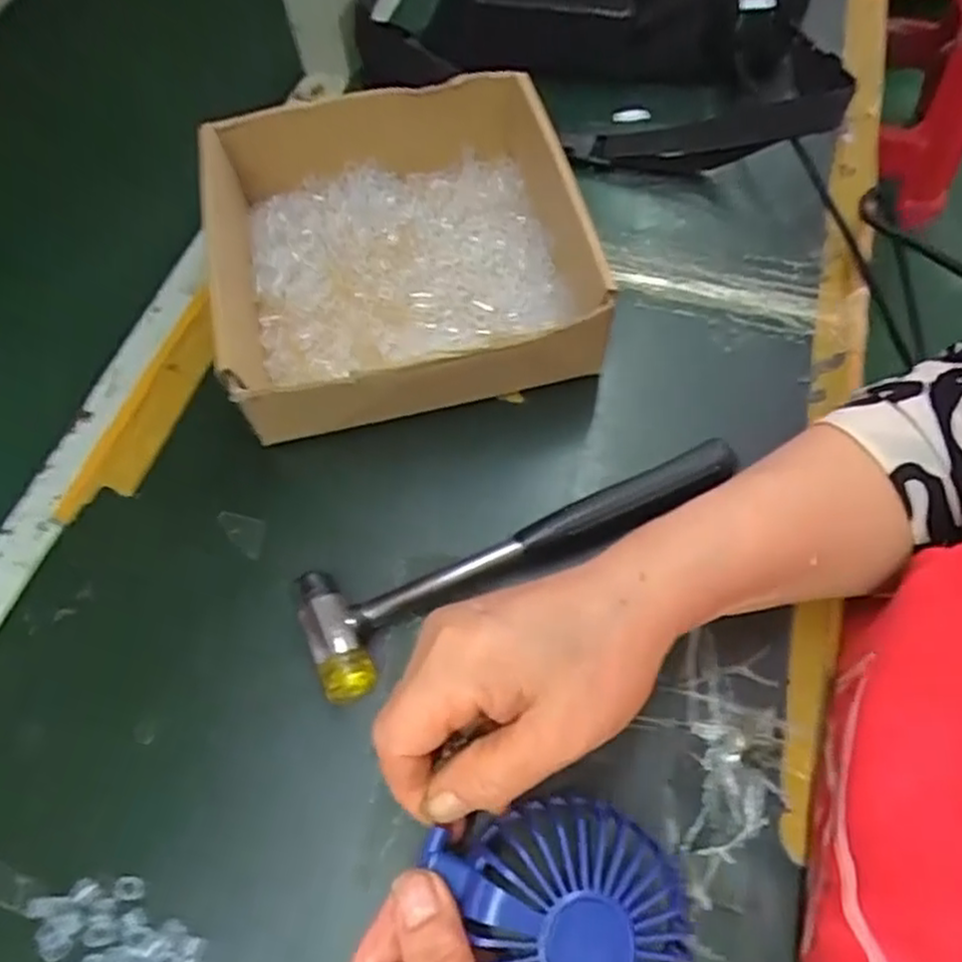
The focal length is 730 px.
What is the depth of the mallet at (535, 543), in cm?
37.1
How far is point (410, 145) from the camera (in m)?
0.405
